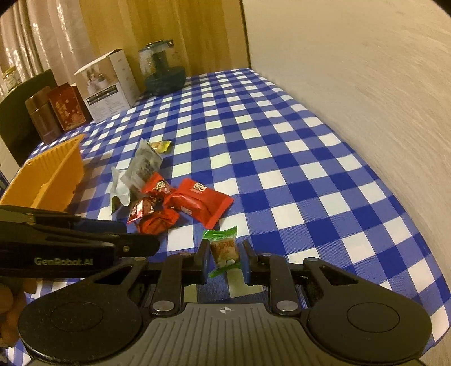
**dist the red snack packet at x=193, y=198 to the white carton at x=105, y=83?**
19.8in

**Which has the lower depth value, the orange tray or the red snack packet at x=193, y=198?**
The red snack packet

**How much is the width of the red snack packet at x=193, y=198?**
1.4in

